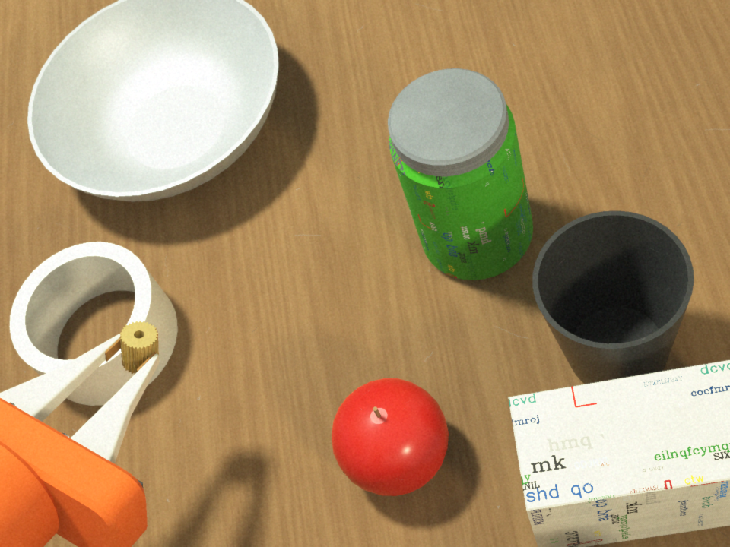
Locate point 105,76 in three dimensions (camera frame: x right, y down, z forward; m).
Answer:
(-0.198, -0.150, 0.894)

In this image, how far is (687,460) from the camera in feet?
1.94

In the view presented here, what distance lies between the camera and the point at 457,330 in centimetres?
74.4

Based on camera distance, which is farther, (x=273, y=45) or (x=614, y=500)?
(x=273, y=45)

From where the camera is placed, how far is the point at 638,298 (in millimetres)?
709

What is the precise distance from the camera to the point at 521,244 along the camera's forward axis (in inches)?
29.21

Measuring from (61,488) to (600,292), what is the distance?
337 millimetres

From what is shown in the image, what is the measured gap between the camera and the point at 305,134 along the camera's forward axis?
84.9 centimetres

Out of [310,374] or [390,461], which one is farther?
[310,374]

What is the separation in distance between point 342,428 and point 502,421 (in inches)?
4.09

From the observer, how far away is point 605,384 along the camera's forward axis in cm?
62.2

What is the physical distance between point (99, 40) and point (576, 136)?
36.5 centimetres

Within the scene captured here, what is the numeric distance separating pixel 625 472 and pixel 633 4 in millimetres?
388

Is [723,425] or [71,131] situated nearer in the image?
[723,425]

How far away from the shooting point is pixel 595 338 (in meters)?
0.72

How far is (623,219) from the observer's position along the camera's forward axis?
658 millimetres

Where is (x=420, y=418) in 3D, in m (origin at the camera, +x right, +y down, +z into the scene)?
(0.031, 0.081, 0.659)
